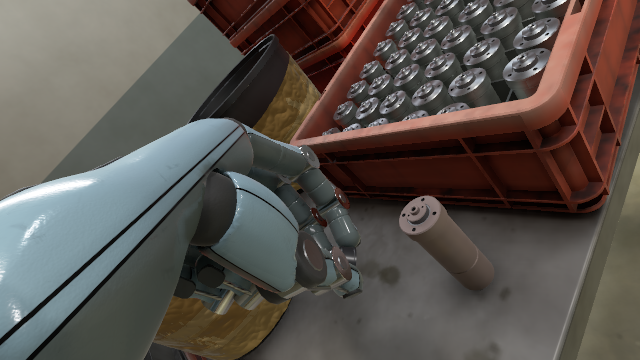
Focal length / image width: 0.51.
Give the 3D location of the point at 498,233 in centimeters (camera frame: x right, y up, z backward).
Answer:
(15.4, -4.6, -29.0)

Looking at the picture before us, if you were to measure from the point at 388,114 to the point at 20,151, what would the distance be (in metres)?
1.62

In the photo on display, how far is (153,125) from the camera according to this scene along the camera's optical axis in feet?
5.26

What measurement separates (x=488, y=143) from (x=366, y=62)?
29.1 centimetres

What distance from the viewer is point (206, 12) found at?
708 millimetres

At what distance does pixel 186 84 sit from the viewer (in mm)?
1676

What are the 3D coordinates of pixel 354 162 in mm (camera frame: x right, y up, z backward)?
(37, 19, -358)

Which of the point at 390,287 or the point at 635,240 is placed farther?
the point at 635,240

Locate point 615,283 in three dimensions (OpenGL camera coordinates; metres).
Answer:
(0.778, -0.272, -0.882)

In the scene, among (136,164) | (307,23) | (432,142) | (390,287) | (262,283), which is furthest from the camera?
(307,23)

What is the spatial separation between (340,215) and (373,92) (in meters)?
0.24

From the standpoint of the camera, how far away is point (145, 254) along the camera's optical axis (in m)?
0.07

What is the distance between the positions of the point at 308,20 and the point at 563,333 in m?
0.55

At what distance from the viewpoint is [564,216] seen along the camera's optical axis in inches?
10.26

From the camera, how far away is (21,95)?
1342mm

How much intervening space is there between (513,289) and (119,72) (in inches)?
68.65

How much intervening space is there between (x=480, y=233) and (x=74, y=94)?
5.569 feet

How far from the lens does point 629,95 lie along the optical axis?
0.27 metres

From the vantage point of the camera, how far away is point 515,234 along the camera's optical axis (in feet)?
0.91

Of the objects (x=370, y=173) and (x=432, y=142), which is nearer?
(x=432, y=142)

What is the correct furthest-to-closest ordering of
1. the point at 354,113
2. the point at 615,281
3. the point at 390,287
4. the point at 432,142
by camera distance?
the point at 615,281
the point at 354,113
the point at 390,287
the point at 432,142

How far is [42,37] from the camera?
1.37m

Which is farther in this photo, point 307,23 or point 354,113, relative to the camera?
point 307,23
